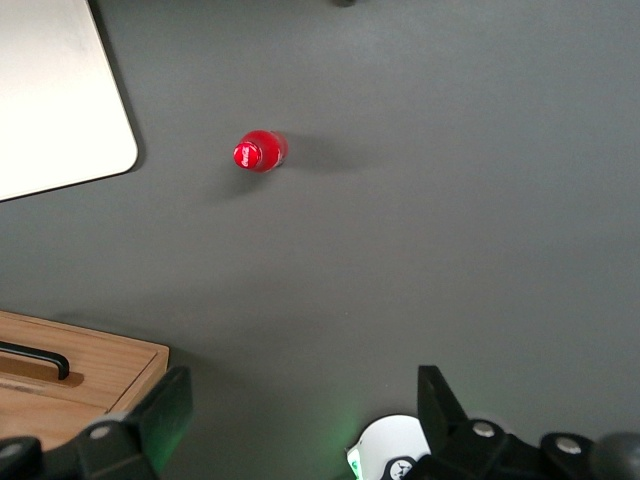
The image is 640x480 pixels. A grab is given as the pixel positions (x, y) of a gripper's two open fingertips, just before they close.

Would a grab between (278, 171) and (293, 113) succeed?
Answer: No

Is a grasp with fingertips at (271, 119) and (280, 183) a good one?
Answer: No

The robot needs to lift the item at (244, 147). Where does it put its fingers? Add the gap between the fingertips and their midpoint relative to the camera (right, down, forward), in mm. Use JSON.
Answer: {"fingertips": [[246, 127], [267, 179]], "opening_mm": 67, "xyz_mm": [-84, -108, 481]}

